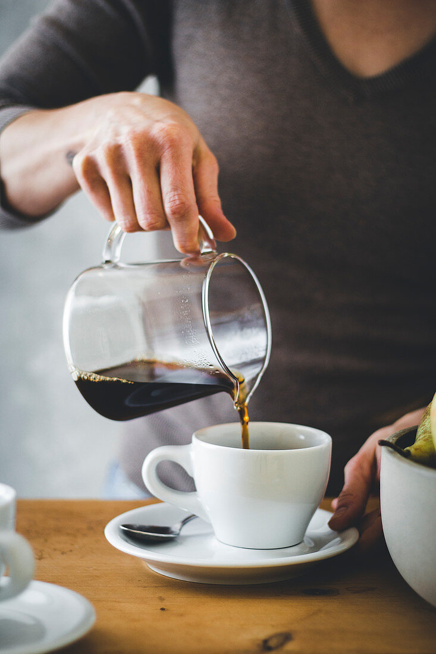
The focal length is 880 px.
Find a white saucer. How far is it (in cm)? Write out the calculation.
Location: (225, 557)
Opposite edges: (109, 541), (346, 549)
Apparent size = √((346 − 109)² + (549 − 541)²) = 237 px
Actual size ≈ 14.2 cm
Depth = focal length × actual size / apparent size = 880 × 14.2 / 237 = 52.7 cm
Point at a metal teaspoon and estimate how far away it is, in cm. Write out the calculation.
Location: (155, 531)
Opposite edges: (122, 532), (197, 516)
Apparent size = √((197 − 122)² + (532 − 516)²) = 77 px
Actual size ≈ 4.9 cm
Depth = focal length × actual size / apparent size = 880 × 4.9 / 77 = 56.0 cm
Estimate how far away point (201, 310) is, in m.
0.550
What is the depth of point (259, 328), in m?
0.602
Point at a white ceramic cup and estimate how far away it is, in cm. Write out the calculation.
Location: (249, 481)
Opposite edges: (143, 477), (326, 483)
Apparent size = √((326 − 143)² + (483 − 477)²) = 183 px
Actual size ≈ 11.2 cm
Depth = focal length × actual size / apparent size = 880 × 11.2 / 183 = 53.9 cm
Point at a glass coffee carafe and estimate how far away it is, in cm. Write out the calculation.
Location: (166, 330)
Opposite edges: (65, 342), (267, 318)
Apparent size = √((267 − 65)² + (342 − 318)²) = 203 px
Actual size ≈ 13.1 cm
Depth = focal length × actual size / apparent size = 880 × 13.1 / 203 = 56.8 cm
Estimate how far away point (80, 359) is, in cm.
56.5
